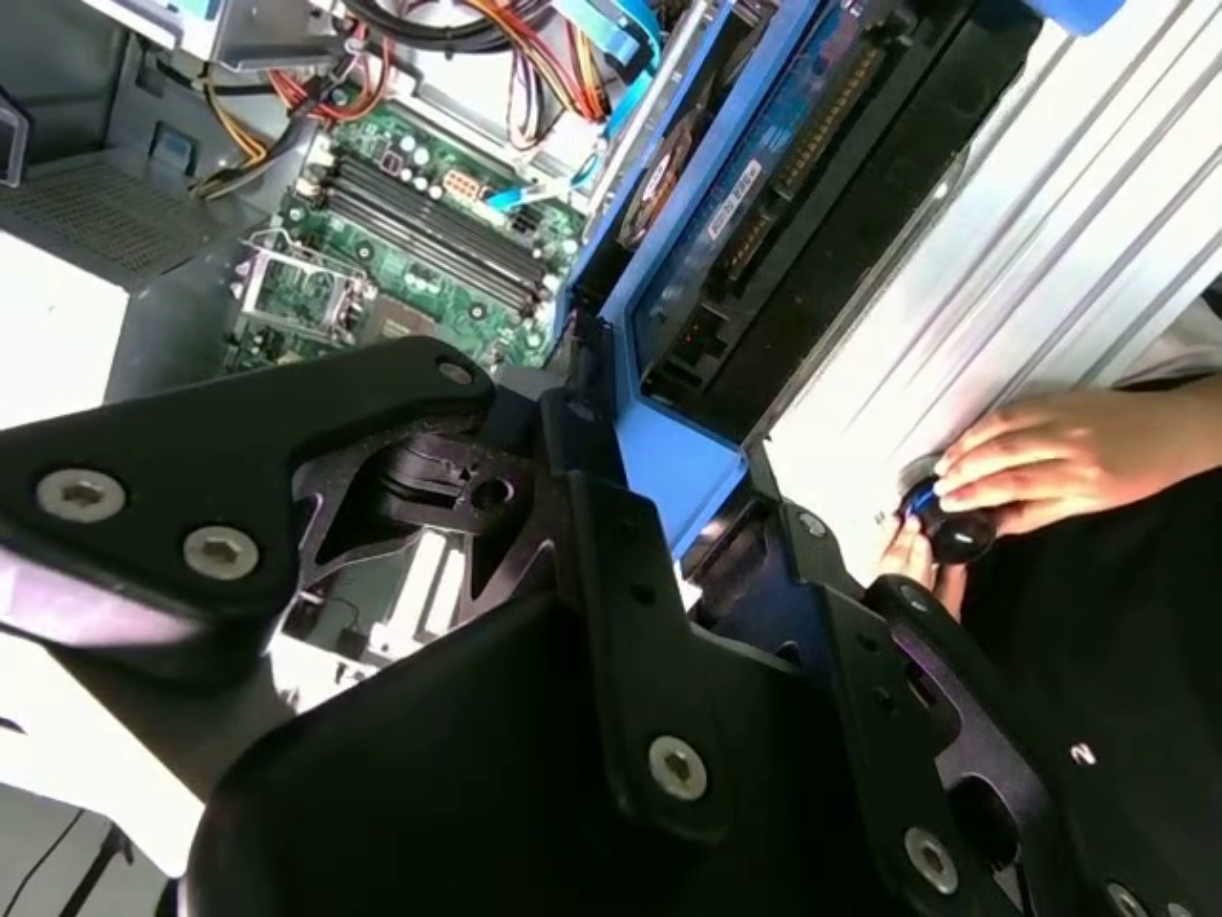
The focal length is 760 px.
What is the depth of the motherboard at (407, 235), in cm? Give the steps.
Real size ≈ 19.2 cm
Edges: (253, 237), (580, 234)
Apparent size = √((580 − 253)² + (237 − 234)²) = 327 px
Distance = focal length × real size ÷ apparent size = 760 × 19.2 ÷ 327 = 44.6 cm
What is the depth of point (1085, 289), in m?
0.47
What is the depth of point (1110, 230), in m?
0.46
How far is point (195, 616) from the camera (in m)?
0.06
